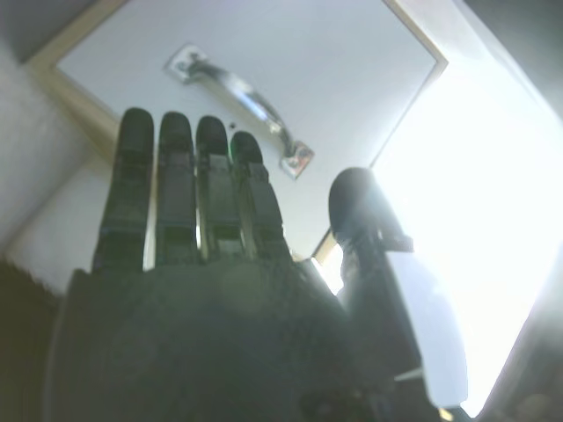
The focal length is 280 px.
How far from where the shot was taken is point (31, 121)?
0.785ft

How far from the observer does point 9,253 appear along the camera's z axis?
1.179 ft

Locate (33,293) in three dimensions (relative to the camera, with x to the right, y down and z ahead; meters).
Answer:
(-0.359, 0.096, 0.384)

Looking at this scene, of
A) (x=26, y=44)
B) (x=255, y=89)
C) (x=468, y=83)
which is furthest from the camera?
(x=468, y=83)

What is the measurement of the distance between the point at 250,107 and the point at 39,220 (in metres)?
0.345

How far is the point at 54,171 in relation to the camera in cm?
33.1

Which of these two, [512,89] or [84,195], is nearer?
[84,195]

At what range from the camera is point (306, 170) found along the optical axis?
268 millimetres

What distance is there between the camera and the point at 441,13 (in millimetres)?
557

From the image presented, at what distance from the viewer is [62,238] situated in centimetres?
38.3

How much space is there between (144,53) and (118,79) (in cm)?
3.2

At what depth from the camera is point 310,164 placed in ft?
0.883

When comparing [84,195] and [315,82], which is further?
[84,195]

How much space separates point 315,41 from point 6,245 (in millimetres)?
460

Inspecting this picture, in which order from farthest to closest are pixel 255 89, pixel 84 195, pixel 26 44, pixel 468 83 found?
pixel 468 83
pixel 84 195
pixel 255 89
pixel 26 44

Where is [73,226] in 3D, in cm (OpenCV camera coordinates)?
(-29.7, 0.0, 38.6)

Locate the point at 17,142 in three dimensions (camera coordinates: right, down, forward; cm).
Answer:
(-24.5, -7.7, 24.3)

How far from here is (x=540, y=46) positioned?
578mm

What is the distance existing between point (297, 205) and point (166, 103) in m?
0.141

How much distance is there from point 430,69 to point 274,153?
225 mm

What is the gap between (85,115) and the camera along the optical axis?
0.204 m

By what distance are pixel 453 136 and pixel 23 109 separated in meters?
0.672

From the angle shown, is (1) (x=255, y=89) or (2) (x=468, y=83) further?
(2) (x=468, y=83)
